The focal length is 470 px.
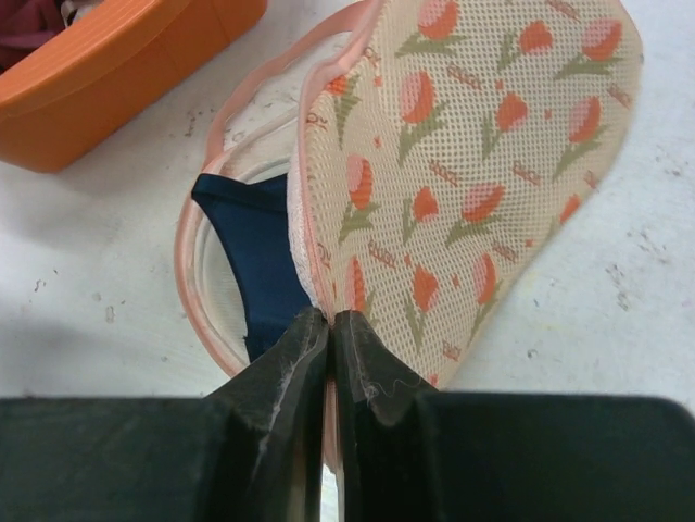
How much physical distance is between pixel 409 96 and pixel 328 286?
118 millimetres

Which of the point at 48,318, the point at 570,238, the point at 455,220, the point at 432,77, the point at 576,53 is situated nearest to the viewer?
the point at 432,77

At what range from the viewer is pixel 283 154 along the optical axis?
0.989 feet

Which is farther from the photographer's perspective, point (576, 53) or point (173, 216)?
point (173, 216)

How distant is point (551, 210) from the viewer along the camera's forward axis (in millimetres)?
288

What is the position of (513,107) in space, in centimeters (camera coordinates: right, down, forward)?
(8.9, -8.3, 25.4)

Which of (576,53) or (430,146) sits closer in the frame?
(430,146)

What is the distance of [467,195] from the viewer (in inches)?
9.75

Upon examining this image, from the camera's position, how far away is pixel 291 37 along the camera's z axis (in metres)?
0.360

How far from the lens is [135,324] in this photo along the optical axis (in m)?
0.316

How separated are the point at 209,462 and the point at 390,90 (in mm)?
199

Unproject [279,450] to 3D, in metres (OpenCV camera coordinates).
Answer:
(-0.009, 0.025, 0.061)

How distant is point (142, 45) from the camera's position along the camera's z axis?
259mm

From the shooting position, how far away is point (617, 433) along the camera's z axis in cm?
3.3

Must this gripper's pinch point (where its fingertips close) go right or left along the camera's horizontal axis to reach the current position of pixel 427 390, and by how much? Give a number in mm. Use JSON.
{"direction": "right", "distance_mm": 20}

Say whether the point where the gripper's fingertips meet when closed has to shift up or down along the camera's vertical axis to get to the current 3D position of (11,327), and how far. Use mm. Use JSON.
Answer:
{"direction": "down", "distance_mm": 29}

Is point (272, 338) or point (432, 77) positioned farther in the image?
point (272, 338)

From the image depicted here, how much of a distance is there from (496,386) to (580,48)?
20.1cm

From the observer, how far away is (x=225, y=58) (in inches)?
14.25

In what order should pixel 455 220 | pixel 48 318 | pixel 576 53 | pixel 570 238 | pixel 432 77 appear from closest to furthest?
pixel 432 77 < pixel 455 220 < pixel 576 53 < pixel 570 238 < pixel 48 318

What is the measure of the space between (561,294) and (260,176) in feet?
0.662

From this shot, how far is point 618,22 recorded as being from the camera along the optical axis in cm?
27.9

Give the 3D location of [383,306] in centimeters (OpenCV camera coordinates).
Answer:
(1.5, 1.9, 19.6)

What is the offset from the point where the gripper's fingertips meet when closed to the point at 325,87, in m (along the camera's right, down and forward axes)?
(-0.003, -0.086, 0.036)

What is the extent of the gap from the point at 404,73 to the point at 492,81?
0.183 ft

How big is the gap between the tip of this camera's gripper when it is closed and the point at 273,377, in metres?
0.062

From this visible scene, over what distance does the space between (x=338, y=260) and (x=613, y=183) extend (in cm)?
23.3
